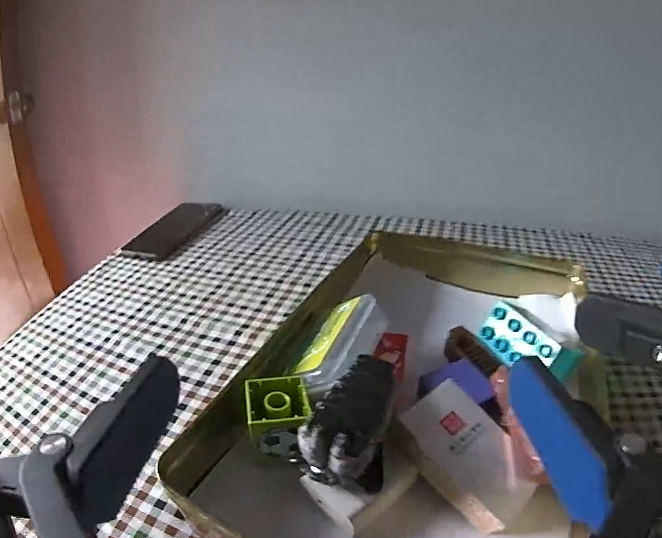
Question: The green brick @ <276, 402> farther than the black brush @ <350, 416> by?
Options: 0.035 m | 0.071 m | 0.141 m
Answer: 0.035 m

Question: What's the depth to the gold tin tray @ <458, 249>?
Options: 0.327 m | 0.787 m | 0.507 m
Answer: 0.327 m

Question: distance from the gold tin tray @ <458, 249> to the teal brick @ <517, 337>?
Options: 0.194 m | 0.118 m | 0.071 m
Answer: 0.118 m

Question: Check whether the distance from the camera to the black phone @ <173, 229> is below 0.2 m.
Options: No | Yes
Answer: No

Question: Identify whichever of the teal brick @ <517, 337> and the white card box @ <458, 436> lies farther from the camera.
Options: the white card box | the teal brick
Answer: the teal brick

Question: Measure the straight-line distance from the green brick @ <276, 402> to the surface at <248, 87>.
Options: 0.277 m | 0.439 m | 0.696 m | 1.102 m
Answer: 0.439 m

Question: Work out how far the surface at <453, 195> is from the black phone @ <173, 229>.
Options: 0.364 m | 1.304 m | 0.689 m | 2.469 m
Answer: 0.364 m

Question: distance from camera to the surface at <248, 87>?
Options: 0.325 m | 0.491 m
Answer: 0.491 m

